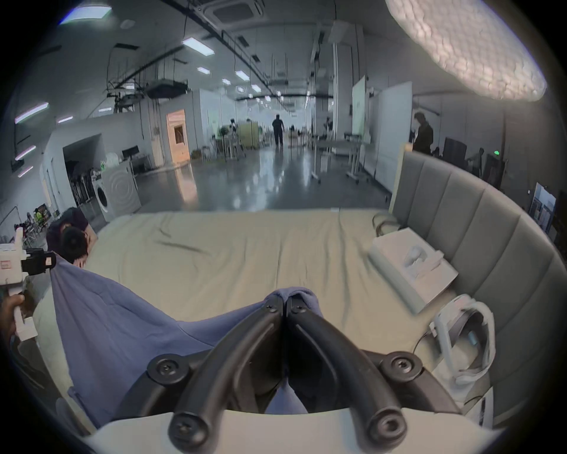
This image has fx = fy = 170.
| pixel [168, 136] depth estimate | 551 centimeters |
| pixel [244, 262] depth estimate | 55 centimeters |
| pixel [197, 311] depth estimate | 39 centimeters |
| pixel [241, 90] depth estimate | 542 centimeters |
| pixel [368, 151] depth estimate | 324 centimeters |
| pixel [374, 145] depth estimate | 290 centimeters |
